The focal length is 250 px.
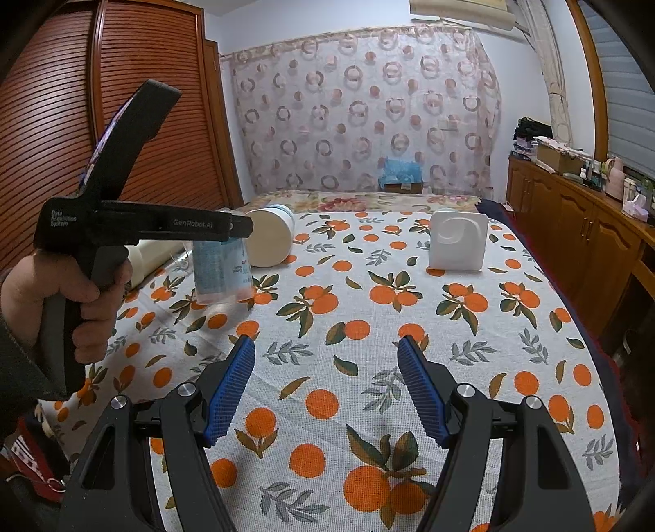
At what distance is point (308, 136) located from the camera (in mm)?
1959

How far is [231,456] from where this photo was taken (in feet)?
0.380

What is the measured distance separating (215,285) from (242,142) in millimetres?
2409

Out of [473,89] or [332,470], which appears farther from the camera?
[473,89]

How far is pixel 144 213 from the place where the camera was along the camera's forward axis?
0.331ft

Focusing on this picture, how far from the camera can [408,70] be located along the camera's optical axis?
1.439m

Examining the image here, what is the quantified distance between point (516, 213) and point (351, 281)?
2.121 m

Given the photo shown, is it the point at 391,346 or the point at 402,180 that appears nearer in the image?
the point at 391,346

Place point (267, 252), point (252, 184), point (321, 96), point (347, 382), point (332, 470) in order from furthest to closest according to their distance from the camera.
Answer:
point (252, 184)
point (321, 96)
point (267, 252)
point (347, 382)
point (332, 470)

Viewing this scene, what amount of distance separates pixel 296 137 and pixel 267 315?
2173 mm

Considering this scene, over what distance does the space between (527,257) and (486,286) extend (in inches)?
4.07

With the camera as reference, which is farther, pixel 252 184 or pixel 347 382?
pixel 252 184

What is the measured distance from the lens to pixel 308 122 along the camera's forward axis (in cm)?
189.0

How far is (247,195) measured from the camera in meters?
2.377

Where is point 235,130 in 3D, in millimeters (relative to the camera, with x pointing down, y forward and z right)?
(-1377, 2004, -864)

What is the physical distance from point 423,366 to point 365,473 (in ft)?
0.246

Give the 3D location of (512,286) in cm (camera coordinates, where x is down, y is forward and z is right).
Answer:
(1.1, 21.0, 19.3)

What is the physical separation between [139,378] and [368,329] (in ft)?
0.684

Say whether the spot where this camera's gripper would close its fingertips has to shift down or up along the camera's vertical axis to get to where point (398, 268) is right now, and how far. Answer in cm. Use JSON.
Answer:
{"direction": "up", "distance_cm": 4.4}

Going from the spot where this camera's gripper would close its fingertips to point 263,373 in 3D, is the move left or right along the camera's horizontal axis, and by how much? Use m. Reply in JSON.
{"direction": "left", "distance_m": 0.046}

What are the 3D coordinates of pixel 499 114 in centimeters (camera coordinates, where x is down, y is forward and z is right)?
(-132.7, 138.5, 142.4)

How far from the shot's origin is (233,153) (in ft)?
6.863

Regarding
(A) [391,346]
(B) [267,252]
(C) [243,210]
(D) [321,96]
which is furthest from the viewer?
(D) [321,96]

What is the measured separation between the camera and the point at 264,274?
0.937ft

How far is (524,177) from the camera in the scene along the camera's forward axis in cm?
139.4

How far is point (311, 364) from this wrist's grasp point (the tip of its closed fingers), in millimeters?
54

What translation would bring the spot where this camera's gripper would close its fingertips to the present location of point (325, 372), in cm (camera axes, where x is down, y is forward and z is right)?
(3.1, 3.8, -0.1)
